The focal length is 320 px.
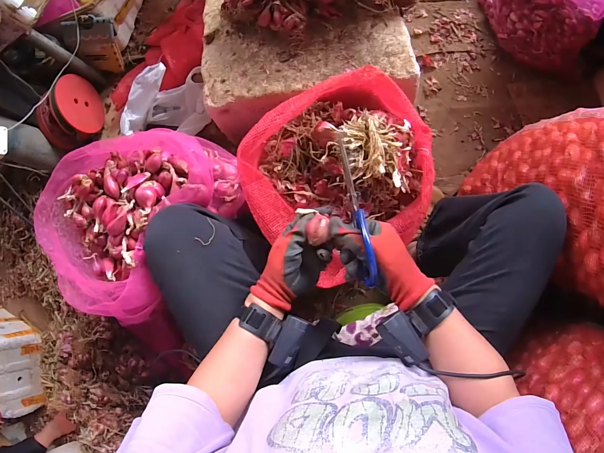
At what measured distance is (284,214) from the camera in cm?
54.8

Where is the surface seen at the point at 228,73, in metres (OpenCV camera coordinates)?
(-0.150, -0.321, 0.612)

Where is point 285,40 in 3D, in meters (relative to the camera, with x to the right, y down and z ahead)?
(-0.028, -0.382, 0.589)

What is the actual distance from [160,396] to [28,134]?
1.011m

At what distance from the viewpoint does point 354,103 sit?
592 mm

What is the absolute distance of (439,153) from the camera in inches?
33.61

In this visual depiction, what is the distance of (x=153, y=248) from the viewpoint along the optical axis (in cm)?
44.6

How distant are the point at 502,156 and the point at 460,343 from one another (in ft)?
1.721

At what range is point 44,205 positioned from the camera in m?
0.477

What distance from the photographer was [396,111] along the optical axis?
0.545 meters

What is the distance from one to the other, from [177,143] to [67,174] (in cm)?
23.0

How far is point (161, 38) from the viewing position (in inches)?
36.41

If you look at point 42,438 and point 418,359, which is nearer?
point 418,359

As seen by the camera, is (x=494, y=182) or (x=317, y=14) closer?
(x=317, y=14)

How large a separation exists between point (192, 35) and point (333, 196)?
843 millimetres

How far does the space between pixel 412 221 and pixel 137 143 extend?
0.521 m

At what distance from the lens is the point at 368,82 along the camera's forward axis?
555 millimetres

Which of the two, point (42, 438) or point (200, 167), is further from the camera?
point (42, 438)

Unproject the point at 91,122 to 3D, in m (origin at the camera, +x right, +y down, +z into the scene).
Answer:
(-0.755, -0.366, 0.939)

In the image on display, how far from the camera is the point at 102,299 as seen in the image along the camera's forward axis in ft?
1.476

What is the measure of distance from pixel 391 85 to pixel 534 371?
0.584 m

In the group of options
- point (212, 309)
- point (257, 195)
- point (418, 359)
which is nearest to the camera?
point (418, 359)

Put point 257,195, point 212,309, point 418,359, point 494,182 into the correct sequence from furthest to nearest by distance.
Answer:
1. point 494,182
2. point 257,195
3. point 212,309
4. point 418,359
